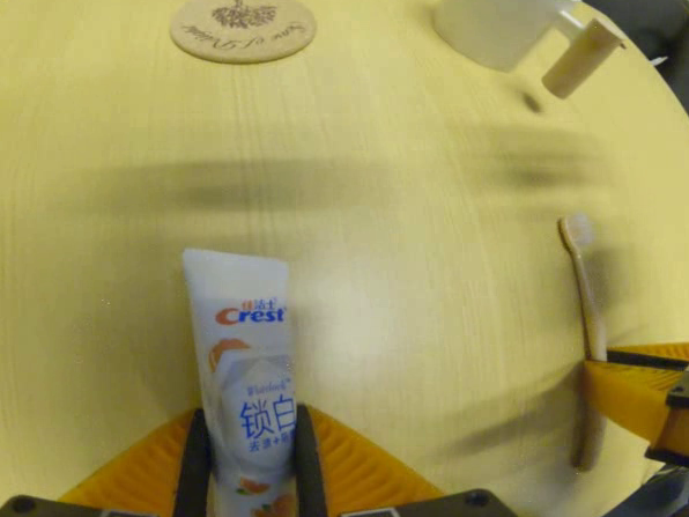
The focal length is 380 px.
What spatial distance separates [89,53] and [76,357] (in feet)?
0.751

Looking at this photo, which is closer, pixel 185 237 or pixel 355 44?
pixel 185 237

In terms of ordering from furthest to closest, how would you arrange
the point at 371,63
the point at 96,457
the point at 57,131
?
1. the point at 371,63
2. the point at 57,131
3. the point at 96,457

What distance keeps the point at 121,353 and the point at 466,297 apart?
166mm

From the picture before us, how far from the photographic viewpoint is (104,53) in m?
0.176

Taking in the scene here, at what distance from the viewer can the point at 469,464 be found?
16.2cm

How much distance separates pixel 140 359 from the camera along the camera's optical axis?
138mm

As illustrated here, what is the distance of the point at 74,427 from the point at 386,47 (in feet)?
1.047

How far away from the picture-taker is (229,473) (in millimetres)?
99

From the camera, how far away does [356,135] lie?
0.622ft

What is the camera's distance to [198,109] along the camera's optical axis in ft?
0.571

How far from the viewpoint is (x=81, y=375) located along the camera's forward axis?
0.128m

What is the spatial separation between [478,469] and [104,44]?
384 millimetres

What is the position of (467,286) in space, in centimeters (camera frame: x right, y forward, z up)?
(6.4, 18.2, -1.5)

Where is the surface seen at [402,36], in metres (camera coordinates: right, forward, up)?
(0.057, 0.234, 0.188)

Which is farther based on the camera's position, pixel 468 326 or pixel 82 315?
pixel 468 326

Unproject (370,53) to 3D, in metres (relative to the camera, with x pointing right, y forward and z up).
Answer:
(0.027, 0.217, 0.155)

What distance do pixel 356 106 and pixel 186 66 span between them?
108 millimetres

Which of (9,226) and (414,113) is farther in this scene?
(414,113)

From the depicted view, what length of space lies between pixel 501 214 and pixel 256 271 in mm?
152

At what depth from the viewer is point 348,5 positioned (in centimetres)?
24.1

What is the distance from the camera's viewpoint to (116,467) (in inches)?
2.97

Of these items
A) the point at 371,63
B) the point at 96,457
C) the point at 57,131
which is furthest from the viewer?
the point at 371,63
